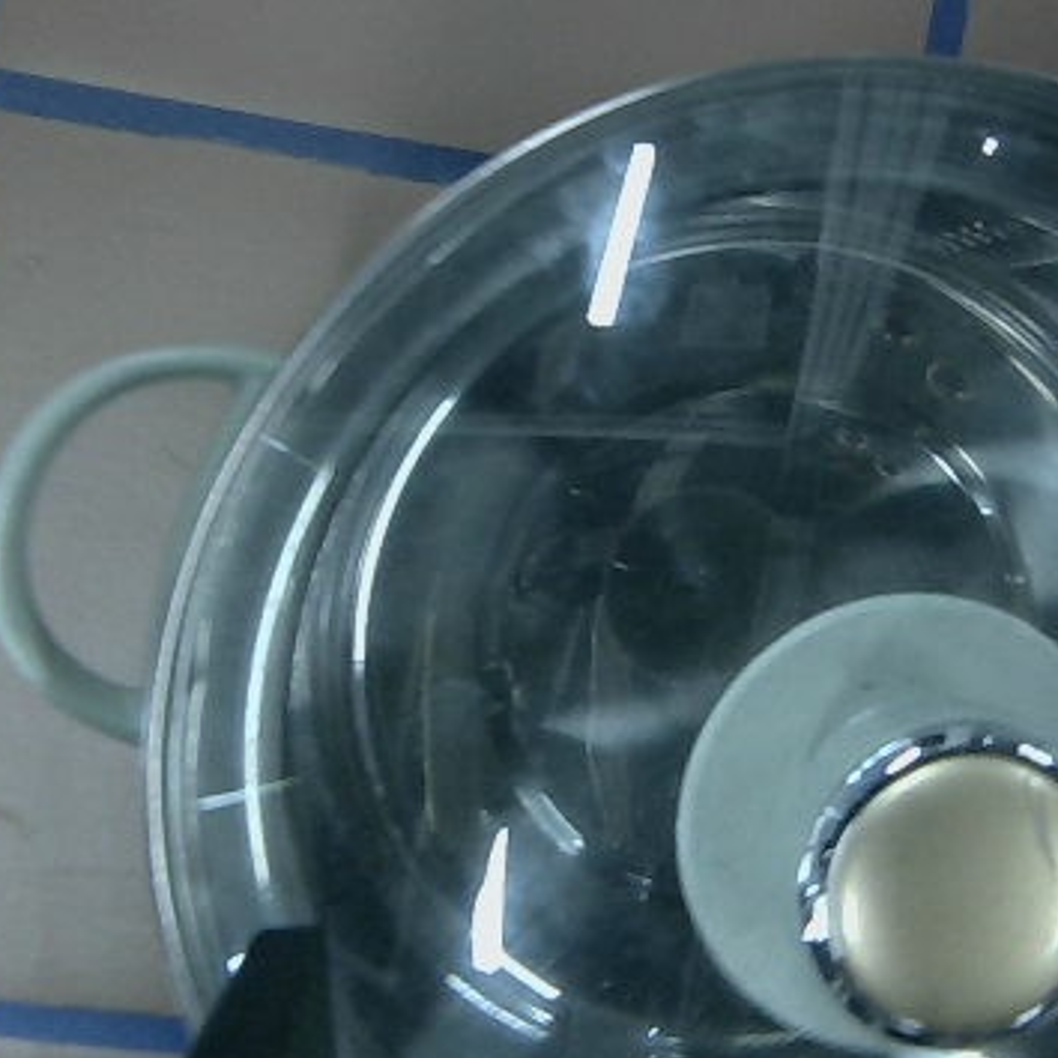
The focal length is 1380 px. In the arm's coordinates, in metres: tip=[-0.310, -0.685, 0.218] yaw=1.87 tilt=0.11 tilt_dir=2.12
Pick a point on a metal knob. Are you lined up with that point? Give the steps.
Metal knob: pixel (963, 886)
Spot straight below the gripper: (687, 817)
Error right in the image ≈ 0.033 m
Error up in the image ≈ -0.002 m
Image right, in the arm's axes = (cos(yaw), sin(yaw)) = (cos(1.87), sin(1.87)) = (-0.295, 0.956)
Image up, in the arm's axes = (-sin(yaw), cos(yaw)) = (-0.956, -0.295)
Move = error right * image right + error up * image up = 0.033 * (-0.295, 0.956) + (-0.002) * (-0.956, -0.295) = (-0.008, 0.032) m
New position = tip + move = (-0.310, -0.685) + (-0.008, 0.032) = (-0.318, -0.653) m
Distance to move = sqrt((-0.008)^2 + 0.032^2) = 0.033 m
Lined up (within 0.02 m)? 0.033 >= 0.02, so no
